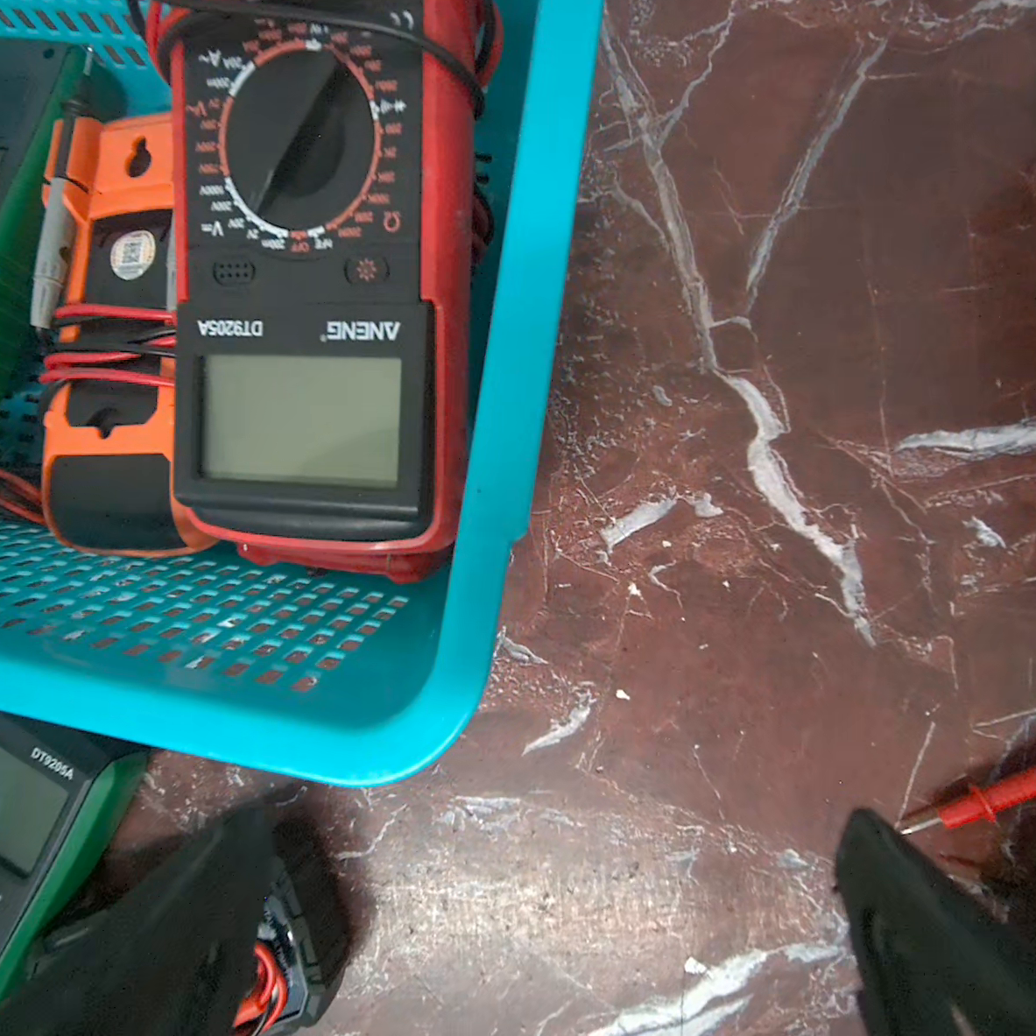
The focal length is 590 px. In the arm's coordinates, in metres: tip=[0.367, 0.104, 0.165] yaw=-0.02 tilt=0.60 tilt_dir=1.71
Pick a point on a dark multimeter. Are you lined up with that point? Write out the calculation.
Dark multimeter: pixel (327, 125)
Spot straight below the gripper: (584, 685)
Gap right in the image ≈ -0.066 m
Gap up in the image ≈ 0.154 m
Image right, in the arm's axes = (cos(yaw), sin(yaw)) = (cos(-0.02), sin(-0.02)) = (1.000, -0.020)
Image up, in the arm's axes = (-sin(yaw), cos(yaw)) = (0.020, 1.000)
Move = gap right × image right + gap up × image up = -0.066 × (1.000, -0.020) + 0.154 × (0.020, 1.000) = (-0.063, 0.155) m
Goal = tip + move = (0.367, 0.104) + (-0.063, 0.155) = (0.304, 0.259) m
Distance to move = √((-0.063)² + 0.155²) = 0.167 m
Lined up (within 0.02 m)? 0.167 ≥ 0.02, so no
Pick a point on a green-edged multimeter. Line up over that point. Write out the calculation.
Green-edged multimeter: pixel (11, 797)
Spot straight below the gripper: (584, 685)
Gap right in the image ≈ -0.236 m
Gap up in the image ≈ -0.045 m
Image right, in the arm's axes = (cos(yaw), sin(yaw)) = (cos(-0.02), sin(-0.02)) = (1.000, -0.020)
Image up, in the arm's axes = (-sin(yaw), cos(yaw)) = (0.020, 1.000)
Move = gap right × image right + gap up × image up = -0.236 × (1.000, -0.020) + (-0.045) × (0.020, 1.000) = (-0.237, -0.040) m
Goal = tip + move = (0.367, 0.104) + (-0.237, -0.040) = (0.130, 0.064) m
Distance to move = √((-0.237)² + (-0.040)²) = 0.240 m
Lined up already (within 0.02 m)? 0.240 ≥ 0.02, so no
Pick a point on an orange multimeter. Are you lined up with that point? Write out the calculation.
Orange multimeter: pixel (111, 508)
Spot straight below the gripper: (584, 685)
Gap right in the image ≈ -0.176 m
Gap up in the image ≈ 0.063 m
Image right, in the arm's axes = (cos(yaw), sin(yaw)) = (cos(-0.02), sin(-0.02)) = (1.000, -0.020)
Image up, in the arm's axes = (-sin(yaw), cos(yaw)) = (0.020, 1.000)
Move = gap right × image right + gap up × image up = -0.176 × (1.000, -0.020) + 0.063 × (0.020, 1.000) = (-0.175, 0.067) m
Goal = tip + move = (0.367, 0.104) + (-0.175, 0.067) = (0.192, 0.171) m
Distance to move = √((-0.175)² + 0.067²) = 0.187 m
Lined up (within 0.02 m)? 0.187 ≥ 0.02, so no
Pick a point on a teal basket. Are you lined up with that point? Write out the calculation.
Teal basket: pixel (280, 669)
Spot straight below the gripper: (584, 685)
Gap right in the image ≈ -0.085 m
Gap up in the image ≈ 0.015 m
Image right, in the arm's axes = (cos(yaw), sin(yaw)) = (cos(-0.02), sin(-0.02)) = (1.000, -0.020)
Image up, in the arm's axes = (-sin(yaw), cos(yaw)) = (0.020, 1.000)
Move = gap right × image right + gap up × image up = -0.085 × (1.000, -0.020) + 0.015 × (0.020, 1.000) = (-0.085, 0.017) m
Goal = tip + move = (0.367, 0.104) + (-0.085, 0.017) = (0.282, 0.121) m
Distance to move = √((-0.085)² + 0.017²) = 0.087 m
Lined up (within 0.02 m)? 0.087 ≥ 0.02, so no
